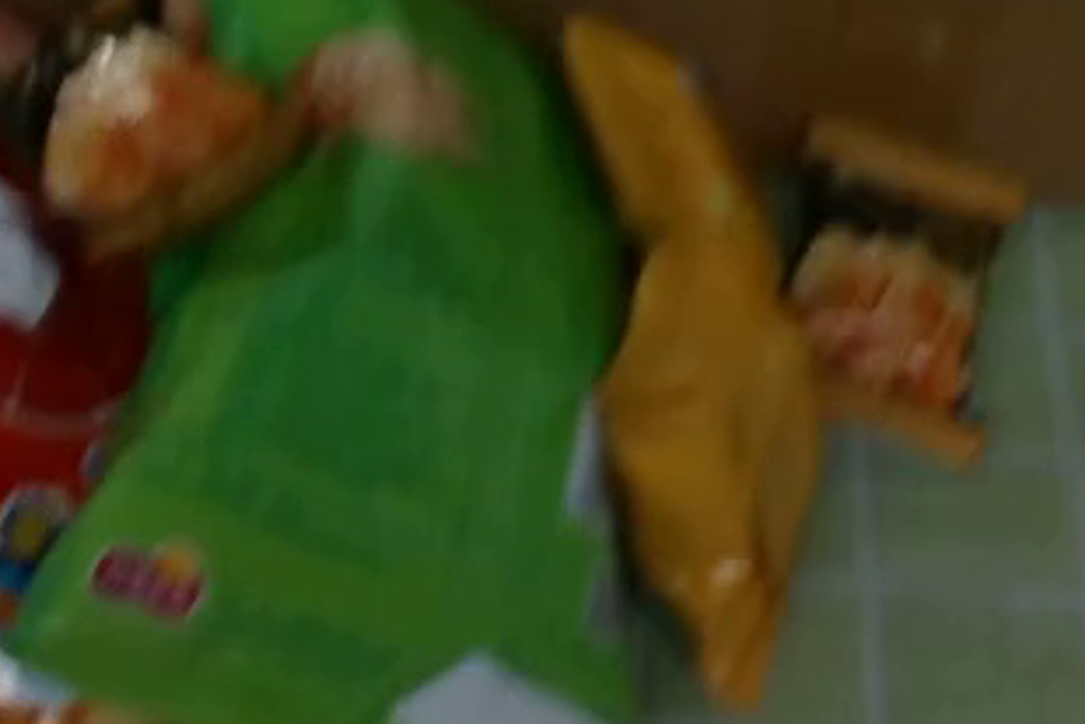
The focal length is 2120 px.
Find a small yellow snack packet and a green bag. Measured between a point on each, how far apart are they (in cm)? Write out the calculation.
Small yellow snack packet: pixel (708, 410), depth ≈ 41.3 cm
Green bag: pixel (334, 547), depth ≈ 35.8 cm
Gap across the image ≈ 6.8 cm
Depth gap = 41.3 - 35.8 = 5.5 cm
Total distance = √(gap across the image² + depth gap²) = √(6.8² + 5.5²) = 8.7 cm
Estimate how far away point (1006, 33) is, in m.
0.513
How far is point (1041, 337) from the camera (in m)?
0.530
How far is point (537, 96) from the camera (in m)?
0.470
